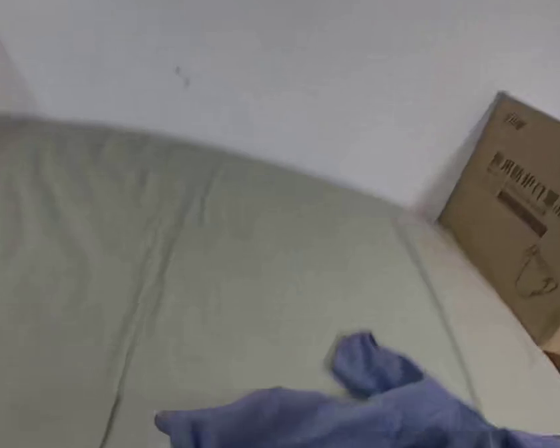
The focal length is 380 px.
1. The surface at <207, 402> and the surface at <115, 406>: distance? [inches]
3.4 in
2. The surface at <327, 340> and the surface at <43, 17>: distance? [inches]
37.7 in
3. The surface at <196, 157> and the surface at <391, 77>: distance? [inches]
23.2 in
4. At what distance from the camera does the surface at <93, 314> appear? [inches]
14.1 in
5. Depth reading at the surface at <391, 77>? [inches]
40.3 in
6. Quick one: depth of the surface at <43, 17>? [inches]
29.2 in
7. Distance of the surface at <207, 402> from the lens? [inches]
12.6 in
